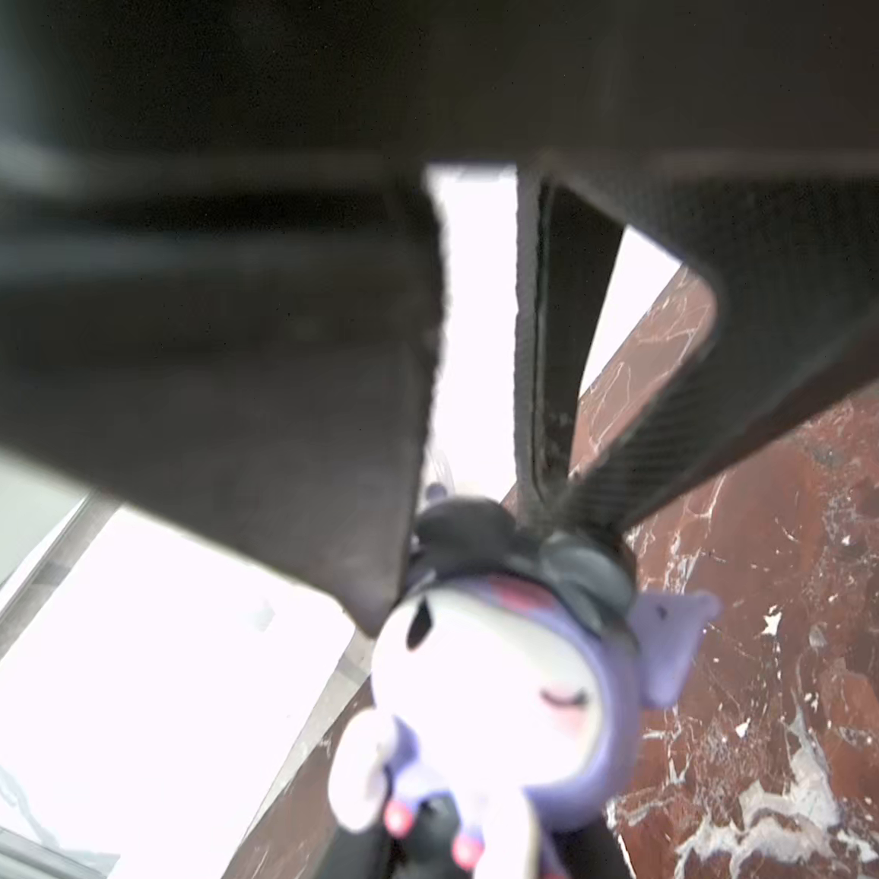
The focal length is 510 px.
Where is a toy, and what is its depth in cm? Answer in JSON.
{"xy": [547, 705], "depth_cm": 5.5}
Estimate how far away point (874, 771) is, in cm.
18.7
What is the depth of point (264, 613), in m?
0.646
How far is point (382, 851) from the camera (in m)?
0.065
